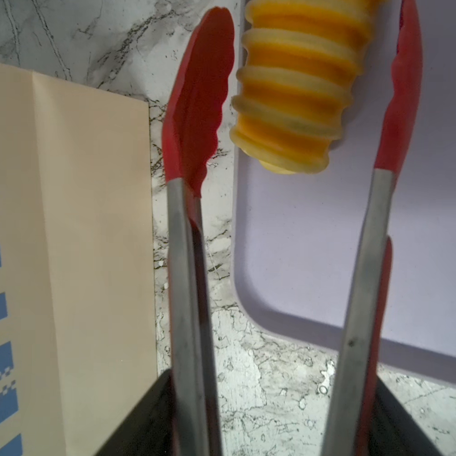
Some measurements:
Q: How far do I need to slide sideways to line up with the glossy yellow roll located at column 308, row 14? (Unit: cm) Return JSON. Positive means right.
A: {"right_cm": 1.5}
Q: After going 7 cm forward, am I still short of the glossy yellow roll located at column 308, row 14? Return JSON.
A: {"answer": true}
